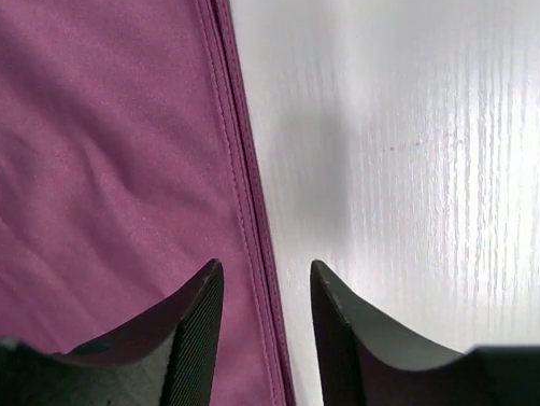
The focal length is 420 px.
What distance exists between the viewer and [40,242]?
216mm

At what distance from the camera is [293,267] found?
188mm

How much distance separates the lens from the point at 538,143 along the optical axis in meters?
0.153

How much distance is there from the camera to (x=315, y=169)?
0.571 ft

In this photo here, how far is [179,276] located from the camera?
201mm

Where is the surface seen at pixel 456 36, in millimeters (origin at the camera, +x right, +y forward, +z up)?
(66, 150, 59)

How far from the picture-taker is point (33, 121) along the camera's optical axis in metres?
0.196

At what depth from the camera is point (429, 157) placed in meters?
0.163

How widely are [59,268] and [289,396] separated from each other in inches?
5.32

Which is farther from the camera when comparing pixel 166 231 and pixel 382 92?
pixel 166 231

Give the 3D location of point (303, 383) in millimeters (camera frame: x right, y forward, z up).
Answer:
(17, 204, -89)

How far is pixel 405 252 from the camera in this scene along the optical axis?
17.5cm

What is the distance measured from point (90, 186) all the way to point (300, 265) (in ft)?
0.344

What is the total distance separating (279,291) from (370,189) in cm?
6.3

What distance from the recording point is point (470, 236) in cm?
16.7

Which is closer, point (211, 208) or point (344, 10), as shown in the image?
point (344, 10)

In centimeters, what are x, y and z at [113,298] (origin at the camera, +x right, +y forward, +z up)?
(-8.0, 21.4, -4.9)

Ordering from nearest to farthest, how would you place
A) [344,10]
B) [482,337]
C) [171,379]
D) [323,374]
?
[171,379], [323,374], [344,10], [482,337]

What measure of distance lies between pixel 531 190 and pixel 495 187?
0.013m

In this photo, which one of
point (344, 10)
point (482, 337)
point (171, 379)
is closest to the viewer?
point (171, 379)

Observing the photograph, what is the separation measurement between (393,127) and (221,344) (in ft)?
0.425

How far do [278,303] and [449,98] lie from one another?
112 millimetres

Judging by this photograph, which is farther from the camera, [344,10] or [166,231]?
[166,231]
